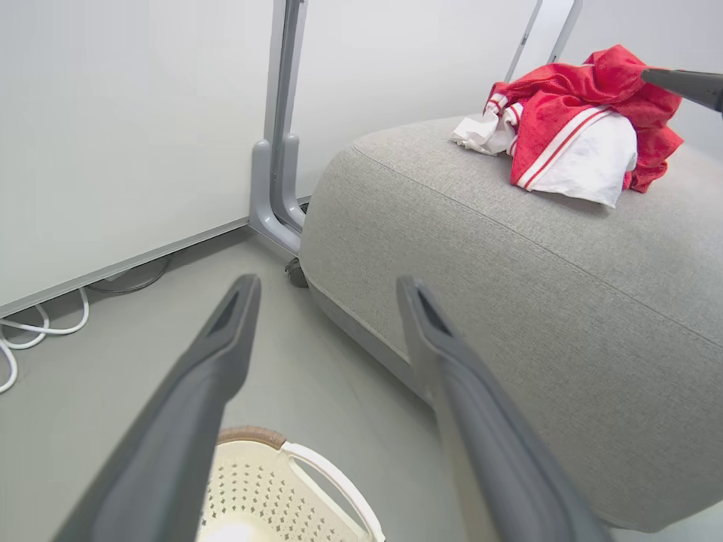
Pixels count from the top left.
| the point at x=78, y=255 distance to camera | 20 inches |
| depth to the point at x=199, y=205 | 25 inches |
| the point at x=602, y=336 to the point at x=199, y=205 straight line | 24 inches |
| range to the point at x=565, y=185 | 15 inches |
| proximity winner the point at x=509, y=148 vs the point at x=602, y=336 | the point at x=602, y=336 |
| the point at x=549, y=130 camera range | 16 inches |
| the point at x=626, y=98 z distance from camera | 15 inches |
